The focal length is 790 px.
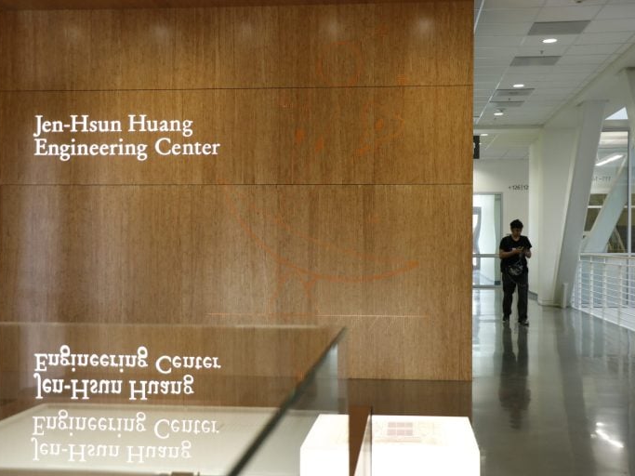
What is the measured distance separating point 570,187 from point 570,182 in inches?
3.1

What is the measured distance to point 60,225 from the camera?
23.9 ft

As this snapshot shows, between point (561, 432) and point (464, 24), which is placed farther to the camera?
point (464, 24)

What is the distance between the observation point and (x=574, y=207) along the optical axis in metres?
13.1

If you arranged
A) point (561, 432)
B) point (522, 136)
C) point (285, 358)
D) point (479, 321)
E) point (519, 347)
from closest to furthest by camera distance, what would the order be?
point (285, 358) < point (561, 432) < point (519, 347) < point (479, 321) < point (522, 136)

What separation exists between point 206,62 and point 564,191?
32.8 ft

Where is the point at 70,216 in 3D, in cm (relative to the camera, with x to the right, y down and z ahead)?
(-228, -20, 727)

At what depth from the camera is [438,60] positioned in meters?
7.01

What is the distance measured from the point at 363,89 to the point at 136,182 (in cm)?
223

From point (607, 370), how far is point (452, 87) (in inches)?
122

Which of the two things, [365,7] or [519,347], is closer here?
[365,7]

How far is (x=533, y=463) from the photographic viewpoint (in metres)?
4.46

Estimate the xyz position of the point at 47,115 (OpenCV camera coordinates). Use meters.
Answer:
(-2.49, -1.13, 7.29)

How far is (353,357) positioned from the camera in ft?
23.4

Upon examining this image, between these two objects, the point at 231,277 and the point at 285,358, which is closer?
the point at 285,358

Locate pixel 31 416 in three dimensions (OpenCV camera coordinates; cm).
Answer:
(-156, 97, 431)

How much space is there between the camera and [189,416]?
2354mm

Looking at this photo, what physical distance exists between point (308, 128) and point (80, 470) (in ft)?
16.1

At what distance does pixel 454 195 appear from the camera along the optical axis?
7.01m

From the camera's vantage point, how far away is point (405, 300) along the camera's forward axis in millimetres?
7073

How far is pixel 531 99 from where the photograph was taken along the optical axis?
12596mm

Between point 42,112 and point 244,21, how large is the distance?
205 centimetres

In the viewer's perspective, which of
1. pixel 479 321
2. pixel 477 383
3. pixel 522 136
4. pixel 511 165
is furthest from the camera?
pixel 511 165
